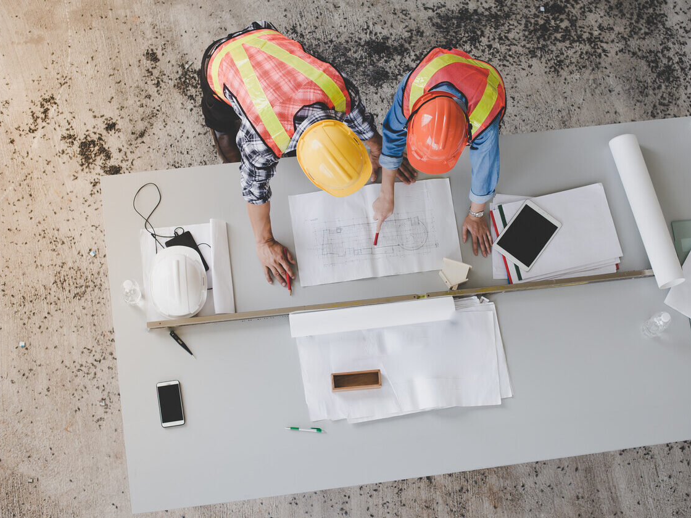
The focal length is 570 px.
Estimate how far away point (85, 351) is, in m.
3.119
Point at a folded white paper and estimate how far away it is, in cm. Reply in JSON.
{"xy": [409, 365], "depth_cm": 216.1}
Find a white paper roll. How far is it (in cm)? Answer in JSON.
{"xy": [647, 211], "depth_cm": 221.3}
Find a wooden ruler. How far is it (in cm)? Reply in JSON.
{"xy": [396, 300], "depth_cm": 218.3}
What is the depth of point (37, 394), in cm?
308.9
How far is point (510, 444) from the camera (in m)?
2.151
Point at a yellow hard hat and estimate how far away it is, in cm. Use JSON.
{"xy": [333, 157], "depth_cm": 174.0}
